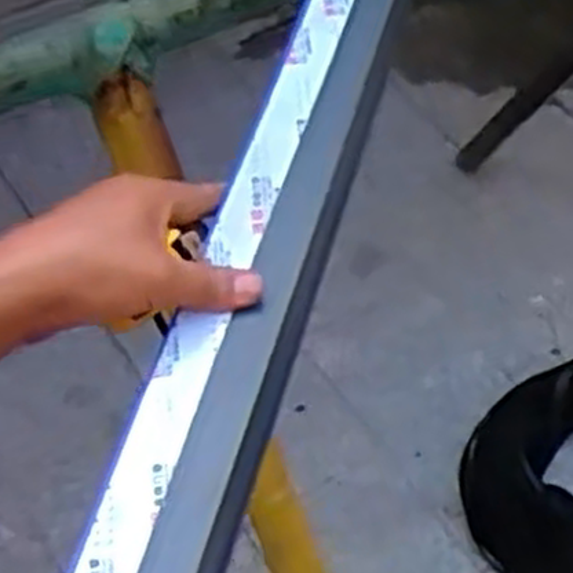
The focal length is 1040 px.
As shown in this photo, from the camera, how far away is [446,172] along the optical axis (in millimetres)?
2253

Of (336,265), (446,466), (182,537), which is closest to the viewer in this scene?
(182,537)

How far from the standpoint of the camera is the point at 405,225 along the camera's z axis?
2.19 metres

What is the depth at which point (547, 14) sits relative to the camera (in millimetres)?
2191

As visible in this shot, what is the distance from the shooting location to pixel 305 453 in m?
1.89

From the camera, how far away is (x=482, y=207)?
7.247ft

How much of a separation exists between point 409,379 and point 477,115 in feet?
2.34

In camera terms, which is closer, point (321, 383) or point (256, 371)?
point (256, 371)

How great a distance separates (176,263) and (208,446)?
0.11 metres

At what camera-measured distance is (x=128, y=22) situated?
89.6 centimetres

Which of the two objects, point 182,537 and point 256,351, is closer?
point 182,537

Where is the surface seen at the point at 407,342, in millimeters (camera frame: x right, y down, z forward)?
(233, 108, 2012)

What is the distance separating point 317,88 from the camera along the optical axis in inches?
28.17

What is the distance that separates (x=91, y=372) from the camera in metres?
1.95

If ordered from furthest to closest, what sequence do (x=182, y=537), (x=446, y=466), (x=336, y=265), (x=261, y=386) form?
(x=336, y=265) > (x=446, y=466) > (x=261, y=386) > (x=182, y=537)

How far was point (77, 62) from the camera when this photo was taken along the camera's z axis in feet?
2.96

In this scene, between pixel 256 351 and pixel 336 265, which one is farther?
pixel 336 265

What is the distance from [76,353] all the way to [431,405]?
0.66 metres

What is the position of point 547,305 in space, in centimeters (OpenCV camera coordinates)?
(50.7, 3.5, 200.7)

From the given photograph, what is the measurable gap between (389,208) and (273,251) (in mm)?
1615

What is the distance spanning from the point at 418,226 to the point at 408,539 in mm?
715

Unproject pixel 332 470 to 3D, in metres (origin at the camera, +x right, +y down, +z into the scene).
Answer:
(0.083, 0.332, 1.867)

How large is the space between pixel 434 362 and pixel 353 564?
438 mm
